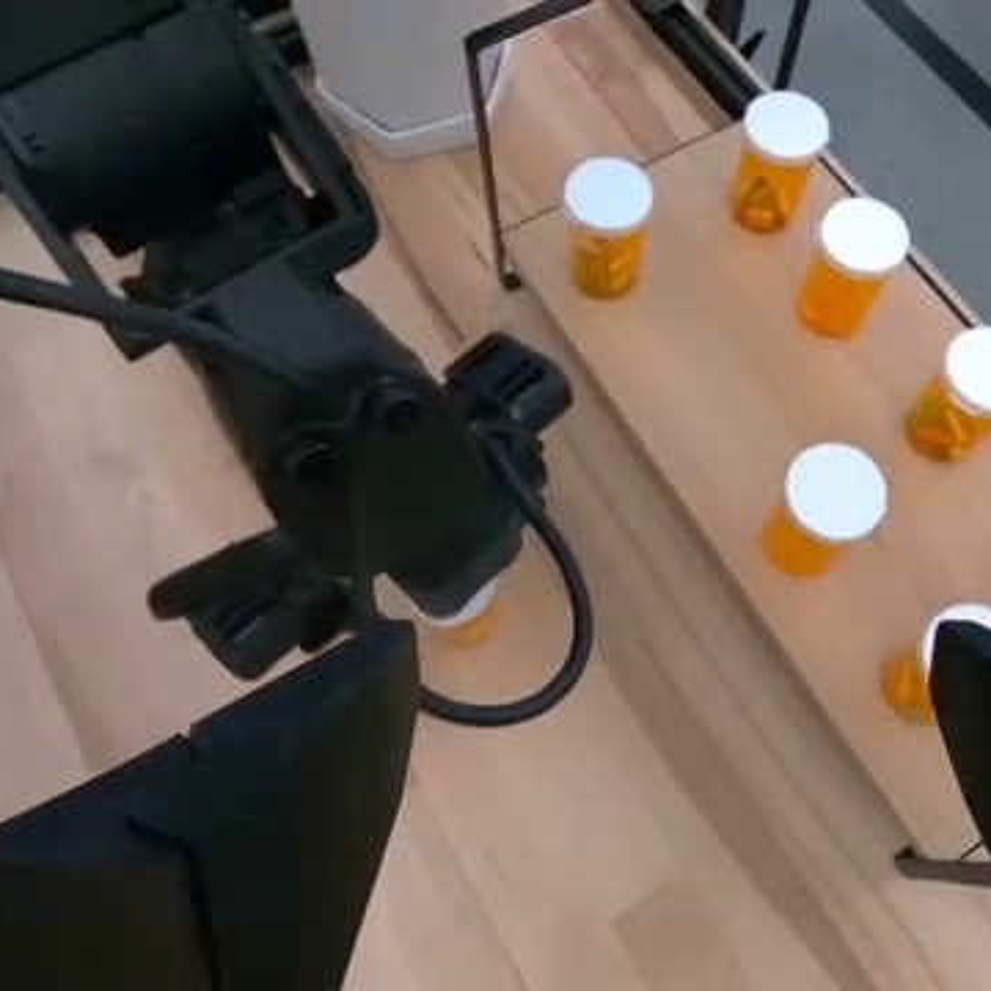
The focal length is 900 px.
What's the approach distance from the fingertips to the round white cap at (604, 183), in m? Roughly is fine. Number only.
0.39

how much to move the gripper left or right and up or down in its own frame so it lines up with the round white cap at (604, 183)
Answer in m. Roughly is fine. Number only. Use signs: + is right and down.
(-0.01, -0.05)

